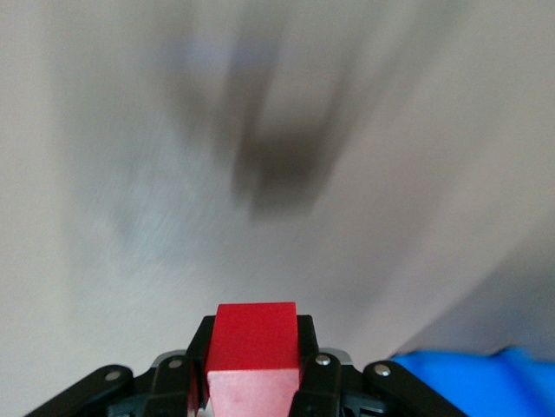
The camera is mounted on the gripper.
Q: Tell me how far into the scene the red cube at 252,347 sits, measured from the camera.
A: It's roughly 12.9 centimeters from the lens.
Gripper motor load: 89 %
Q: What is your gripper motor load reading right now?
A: My gripper motor load reads 89 %.
Q: Distance of the point at 166,345 relative to the red cube at 252,347?
A: Straight line: 18.5 centimeters.
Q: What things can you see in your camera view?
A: I can see a red block, black gripper parts with screws, something bright blue at the lower right, and a pale surface with a blurry shadow.
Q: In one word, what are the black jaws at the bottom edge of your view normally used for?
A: Gripping
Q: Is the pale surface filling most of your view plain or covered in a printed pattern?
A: It is plain, with only blurry shading on it.
